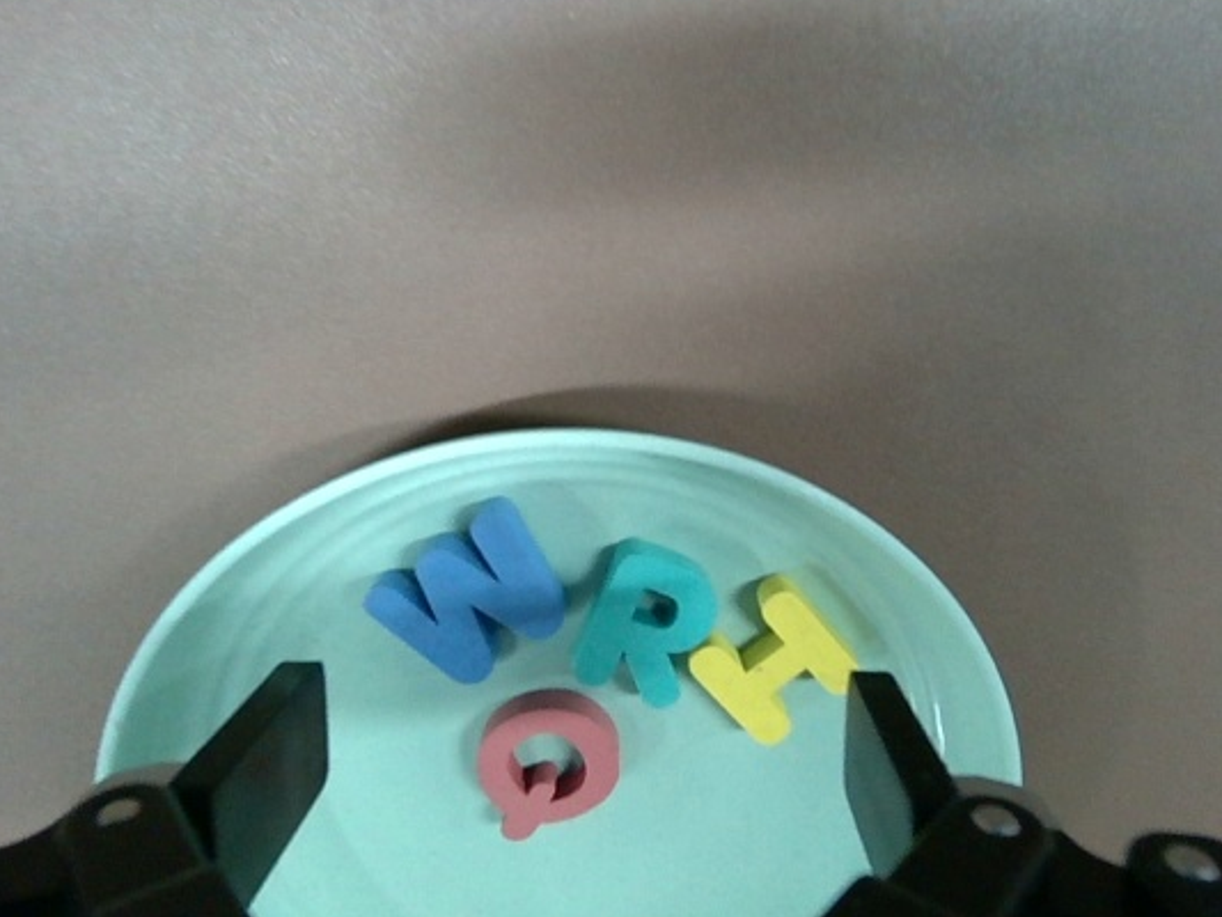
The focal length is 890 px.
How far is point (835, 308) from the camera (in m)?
0.188
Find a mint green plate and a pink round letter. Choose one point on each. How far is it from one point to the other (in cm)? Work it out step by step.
Mint green plate: at (721, 826), depth ≈ 22.1 cm
Pink round letter: at (537, 794), depth ≈ 20.7 cm
Gap across the image ≈ 4.7 cm
Depth gap = 22.1 - 20.7 = 1.4 cm
Distance = √(gap across the image² + depth gap²) = √(4.7² + 1.4²) = 4.9 cm
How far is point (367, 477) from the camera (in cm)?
16.4
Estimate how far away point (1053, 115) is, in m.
0.178
